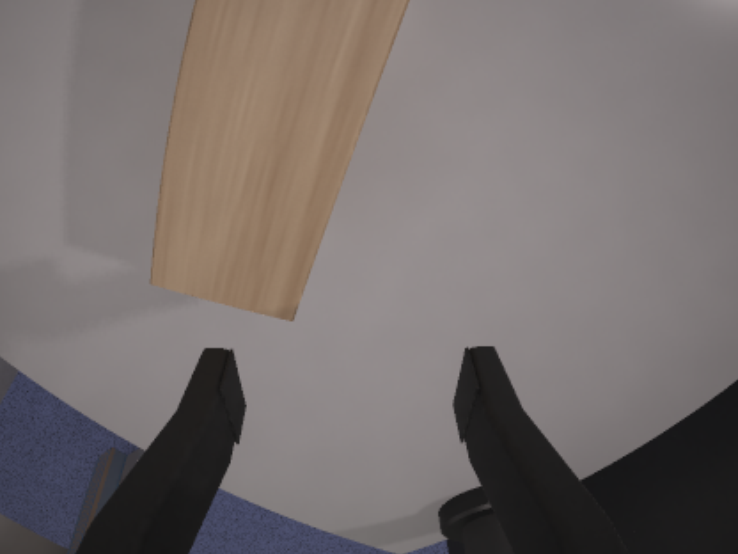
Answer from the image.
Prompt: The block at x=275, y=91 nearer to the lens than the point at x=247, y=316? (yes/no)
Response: yes

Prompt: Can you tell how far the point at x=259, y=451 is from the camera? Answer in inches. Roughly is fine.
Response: approx. 11 inches

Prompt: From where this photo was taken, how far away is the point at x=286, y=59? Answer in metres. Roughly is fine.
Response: approx. 0.10 metres

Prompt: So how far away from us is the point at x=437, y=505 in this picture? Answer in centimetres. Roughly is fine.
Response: approx. 36 centimetres

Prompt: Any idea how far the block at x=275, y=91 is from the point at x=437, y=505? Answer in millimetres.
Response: approx. 355 millimetres

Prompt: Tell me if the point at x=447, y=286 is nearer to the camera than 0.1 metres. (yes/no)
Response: no

